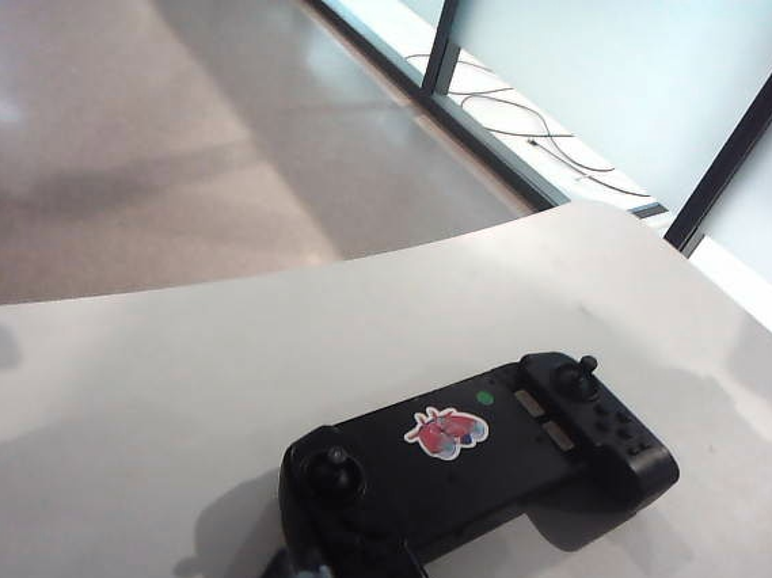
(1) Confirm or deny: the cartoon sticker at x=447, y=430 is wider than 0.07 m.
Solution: no
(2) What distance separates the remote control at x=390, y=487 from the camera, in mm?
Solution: About 314 mm from the camera.
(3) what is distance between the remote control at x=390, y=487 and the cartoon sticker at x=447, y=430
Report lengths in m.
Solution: Looks like 0.06 m.
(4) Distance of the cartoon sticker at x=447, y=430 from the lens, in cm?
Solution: It's roughly 35 cm from the lens.
